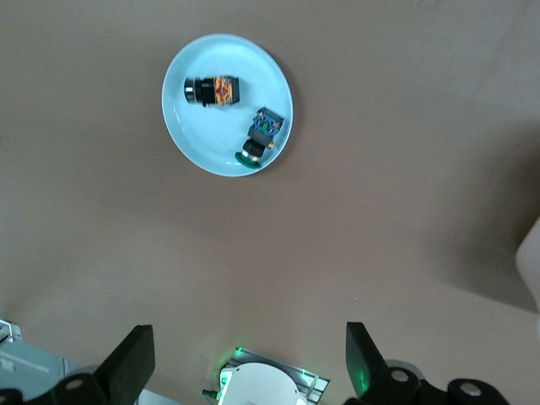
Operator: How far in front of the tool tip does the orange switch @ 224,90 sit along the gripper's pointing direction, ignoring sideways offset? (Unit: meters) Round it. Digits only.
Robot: 0.27
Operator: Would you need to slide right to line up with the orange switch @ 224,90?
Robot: no
